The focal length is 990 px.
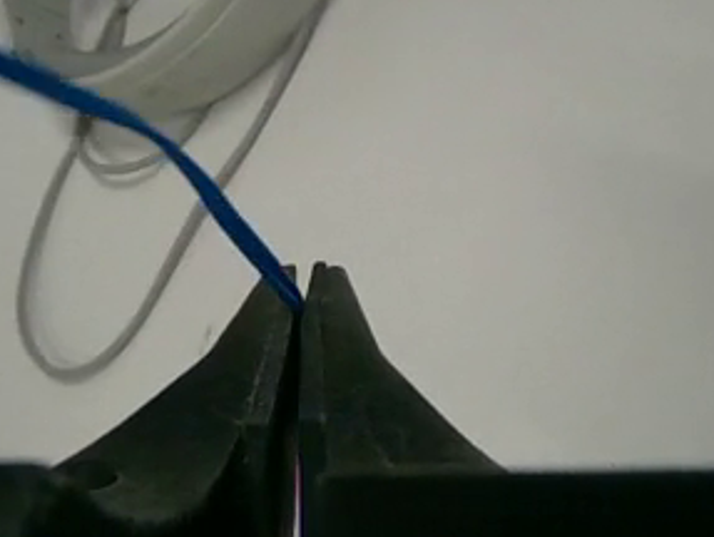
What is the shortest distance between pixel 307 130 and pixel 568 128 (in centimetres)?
10.5

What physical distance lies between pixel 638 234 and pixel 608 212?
12 millimetres

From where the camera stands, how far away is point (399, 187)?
0.327 m

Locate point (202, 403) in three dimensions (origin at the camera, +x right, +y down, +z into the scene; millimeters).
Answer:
(-14, 12, 93)

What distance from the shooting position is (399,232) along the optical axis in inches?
12.65

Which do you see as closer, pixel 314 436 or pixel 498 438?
pixel 314 436

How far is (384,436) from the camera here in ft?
0.278

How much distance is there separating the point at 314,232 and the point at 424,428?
25.7 centimetres

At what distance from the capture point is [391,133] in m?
0.337

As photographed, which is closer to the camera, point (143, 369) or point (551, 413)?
point (551, 413)

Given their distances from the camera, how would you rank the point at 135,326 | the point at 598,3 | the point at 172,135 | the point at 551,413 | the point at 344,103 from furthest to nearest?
the point at 172,135 → the point at 135,326 → the point at 344,103 → the point at 598,3 → the point at 551,413

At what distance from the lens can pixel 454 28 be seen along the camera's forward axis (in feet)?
1.100

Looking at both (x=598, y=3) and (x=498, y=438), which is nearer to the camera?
(x=498, y=438)

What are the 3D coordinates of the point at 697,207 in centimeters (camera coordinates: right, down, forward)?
(9.2, -1.7, 26.5)

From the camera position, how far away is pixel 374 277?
1.055 ft

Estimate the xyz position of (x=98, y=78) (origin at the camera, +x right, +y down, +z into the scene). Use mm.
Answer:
(-99, -72, 368)

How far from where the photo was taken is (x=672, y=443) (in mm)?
251

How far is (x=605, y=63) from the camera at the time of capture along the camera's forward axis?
296mm

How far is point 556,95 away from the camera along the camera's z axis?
303 millimetres

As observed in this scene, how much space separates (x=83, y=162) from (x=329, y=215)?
0.148 metres

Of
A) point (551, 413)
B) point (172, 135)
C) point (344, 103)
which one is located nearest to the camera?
point (551, 413)

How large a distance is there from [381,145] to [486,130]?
41mm
